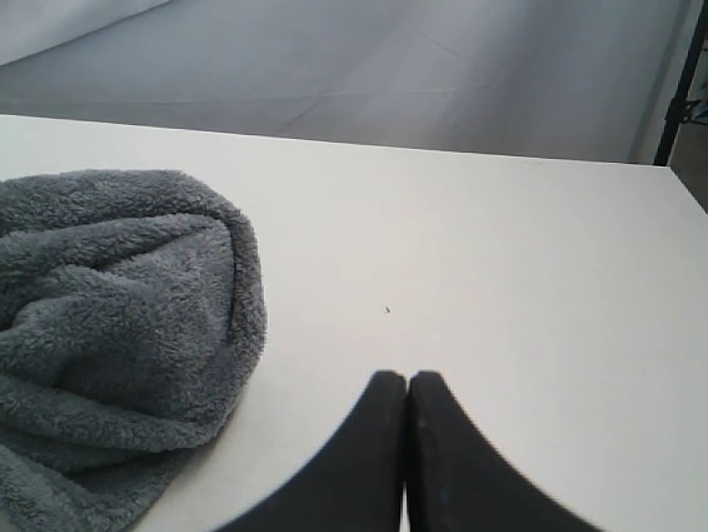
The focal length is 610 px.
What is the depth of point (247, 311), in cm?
30.7
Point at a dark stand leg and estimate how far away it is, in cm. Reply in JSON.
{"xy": [686, 78], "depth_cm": 87.3}
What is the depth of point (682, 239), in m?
0.550
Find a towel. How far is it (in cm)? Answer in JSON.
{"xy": [113, 326], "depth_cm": 24.5}
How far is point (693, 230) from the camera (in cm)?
56.5
